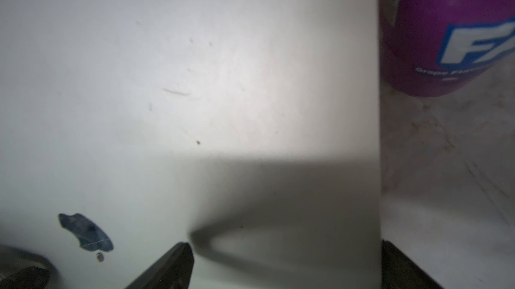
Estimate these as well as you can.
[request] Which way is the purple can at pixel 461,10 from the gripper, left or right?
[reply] right
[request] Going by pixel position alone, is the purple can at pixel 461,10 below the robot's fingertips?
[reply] no
